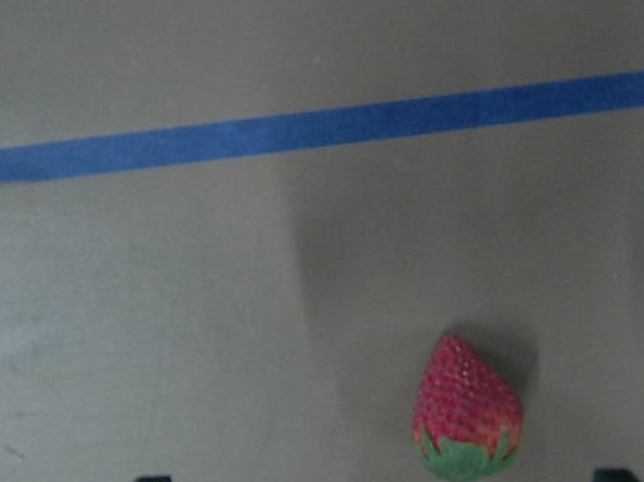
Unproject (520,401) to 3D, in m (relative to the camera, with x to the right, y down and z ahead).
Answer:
(0.057, 0.046, 0.196)

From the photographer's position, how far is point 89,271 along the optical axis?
0.193 meters

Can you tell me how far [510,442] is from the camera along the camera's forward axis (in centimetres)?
18.5

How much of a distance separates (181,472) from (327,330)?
63 mm

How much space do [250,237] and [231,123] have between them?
0.105 feet

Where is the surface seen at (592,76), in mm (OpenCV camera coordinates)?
(75, -46, 190)

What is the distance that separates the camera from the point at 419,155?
19.2cm

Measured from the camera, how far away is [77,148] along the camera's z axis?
0.605 feet

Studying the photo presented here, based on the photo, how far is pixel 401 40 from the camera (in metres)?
0.184

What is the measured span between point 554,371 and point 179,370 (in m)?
0.114

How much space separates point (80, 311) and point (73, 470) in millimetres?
51

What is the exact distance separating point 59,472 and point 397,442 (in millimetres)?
102

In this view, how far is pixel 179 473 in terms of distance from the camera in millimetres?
210

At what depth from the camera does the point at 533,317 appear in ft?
0.677

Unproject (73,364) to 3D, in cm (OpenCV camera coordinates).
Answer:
(-7.2, 3.6, 19.9)

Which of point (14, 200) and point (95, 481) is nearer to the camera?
point (14, 200)

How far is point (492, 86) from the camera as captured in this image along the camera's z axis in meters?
0.188

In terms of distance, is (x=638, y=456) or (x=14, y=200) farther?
(x=638, y=456)

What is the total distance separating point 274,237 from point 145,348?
1.96 inches

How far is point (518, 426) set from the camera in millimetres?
189

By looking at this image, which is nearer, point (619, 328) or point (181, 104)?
point (181, 104)
